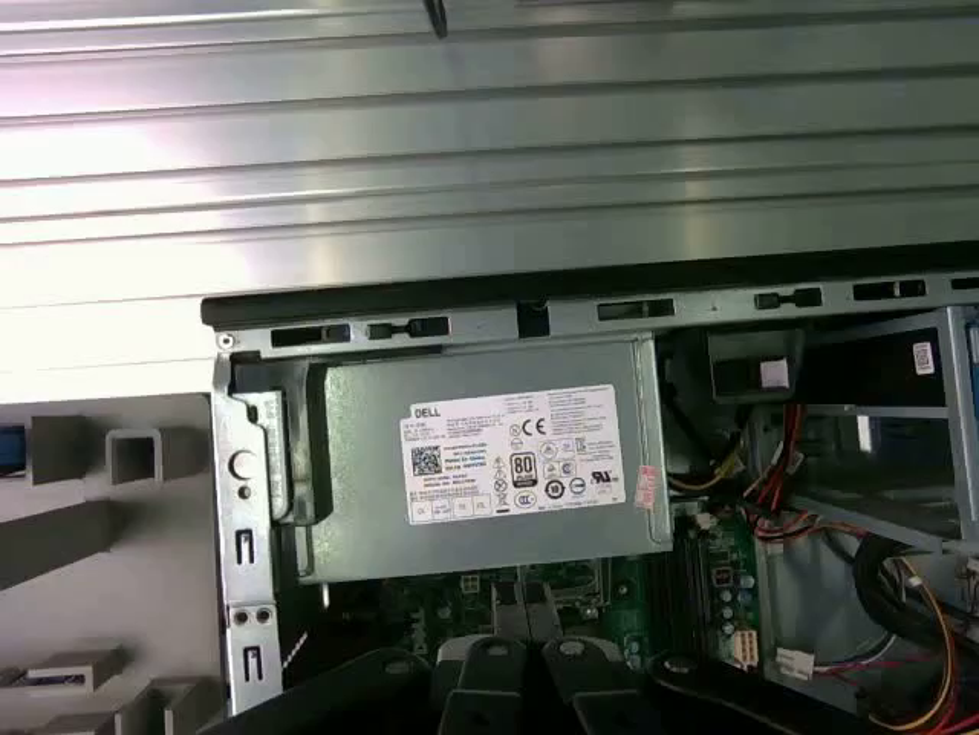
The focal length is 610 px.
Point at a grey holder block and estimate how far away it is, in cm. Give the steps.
Location: (141, 455)
Edges: (155, 430), (156, 483)
Size in the image = sqrt((156 - 155)^2 + (483 - 430)^2) = 53 px
Actual size ≈ 2.9 cm
Depth = focal length * actual size / size in the image = 610 * 2.9 / 53 = 33.4 cm
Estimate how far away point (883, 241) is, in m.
0.388
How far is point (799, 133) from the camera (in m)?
0.389
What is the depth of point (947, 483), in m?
0.323
